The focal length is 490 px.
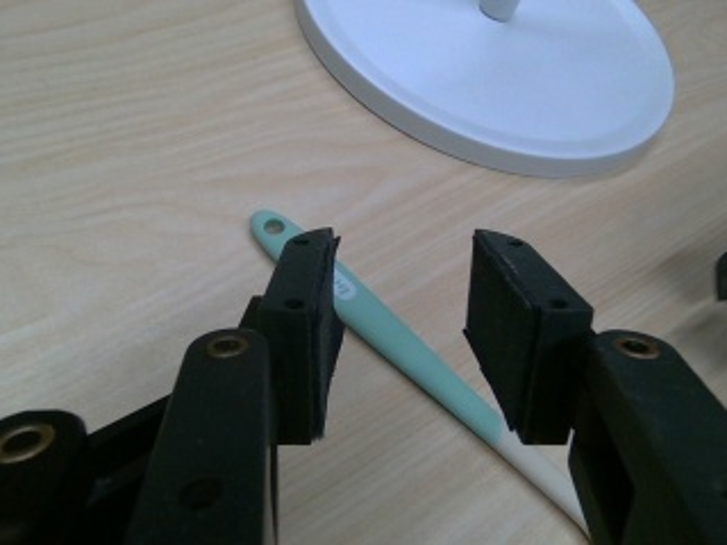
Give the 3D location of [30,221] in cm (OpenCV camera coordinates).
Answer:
(-10.7, -1.6, 15.9)

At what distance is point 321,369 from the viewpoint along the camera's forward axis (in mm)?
84

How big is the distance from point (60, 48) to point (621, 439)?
0.761ft

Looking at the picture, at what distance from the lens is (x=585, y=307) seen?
7.8cm

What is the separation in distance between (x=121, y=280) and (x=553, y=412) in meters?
0.132

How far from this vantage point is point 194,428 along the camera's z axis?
5.9 centimetres

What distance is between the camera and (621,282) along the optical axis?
0.660 ft

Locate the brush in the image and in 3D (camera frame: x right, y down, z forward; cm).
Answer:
(389, 341), at (0.9, 2.2, 16.0)

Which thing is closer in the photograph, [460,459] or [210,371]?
[210,371]

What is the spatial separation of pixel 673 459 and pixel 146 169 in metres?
0.178

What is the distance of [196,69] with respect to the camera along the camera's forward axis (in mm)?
207

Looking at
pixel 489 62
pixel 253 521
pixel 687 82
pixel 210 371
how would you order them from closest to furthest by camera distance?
pixel 253 521
pixel 210 371
pixel 489 62
pixel 687 82

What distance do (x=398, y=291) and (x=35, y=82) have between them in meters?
0.158

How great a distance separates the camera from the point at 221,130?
0.194 meters

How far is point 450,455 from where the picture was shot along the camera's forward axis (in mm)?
152

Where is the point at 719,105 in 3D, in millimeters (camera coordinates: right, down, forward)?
(209, -98, 285)

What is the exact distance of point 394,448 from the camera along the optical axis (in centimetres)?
14.9
